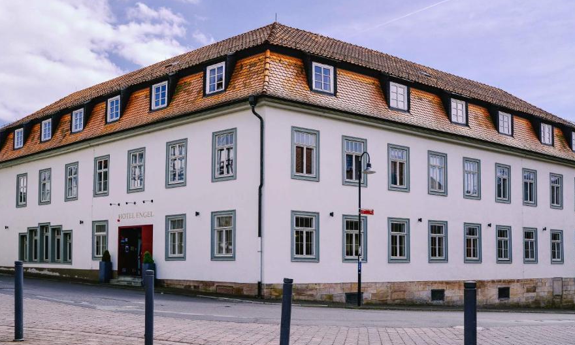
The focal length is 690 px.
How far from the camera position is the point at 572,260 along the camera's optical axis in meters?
36.6

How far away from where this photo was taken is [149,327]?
7838 millimetres

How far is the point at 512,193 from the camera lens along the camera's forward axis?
32.7 metres

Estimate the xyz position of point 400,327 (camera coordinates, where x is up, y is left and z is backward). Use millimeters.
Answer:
(-3004, -2192, -13357)

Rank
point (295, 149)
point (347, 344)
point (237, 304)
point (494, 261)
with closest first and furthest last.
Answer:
point (347, 344)
point (237, 304)
point (295, 149)
point (494, 261)

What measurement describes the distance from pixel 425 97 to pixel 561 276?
529 inches

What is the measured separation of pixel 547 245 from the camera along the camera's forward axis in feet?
114

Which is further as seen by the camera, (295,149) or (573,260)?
(573,260)

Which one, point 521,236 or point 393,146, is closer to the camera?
point 393,146

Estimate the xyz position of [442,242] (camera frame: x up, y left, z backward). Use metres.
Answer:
(-2.93, -6.53, -28.91)

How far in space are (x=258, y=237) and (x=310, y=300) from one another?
112 inches

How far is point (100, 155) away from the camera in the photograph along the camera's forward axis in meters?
30.4

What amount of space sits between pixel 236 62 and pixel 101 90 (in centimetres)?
1141

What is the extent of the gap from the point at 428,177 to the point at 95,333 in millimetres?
20385

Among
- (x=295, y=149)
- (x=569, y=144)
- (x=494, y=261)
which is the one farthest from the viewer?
(x=569, y=144)

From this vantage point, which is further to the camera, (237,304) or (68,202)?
(68,202)

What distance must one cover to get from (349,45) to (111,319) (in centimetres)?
2155

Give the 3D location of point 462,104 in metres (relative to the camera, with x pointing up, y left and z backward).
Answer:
(3.07, -7.86, -30.93)

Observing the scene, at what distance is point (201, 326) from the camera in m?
11.8

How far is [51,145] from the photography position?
33876 mm

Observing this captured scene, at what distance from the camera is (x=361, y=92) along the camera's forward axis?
26.3 m

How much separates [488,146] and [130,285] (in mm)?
16783

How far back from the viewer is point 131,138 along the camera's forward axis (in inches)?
1126
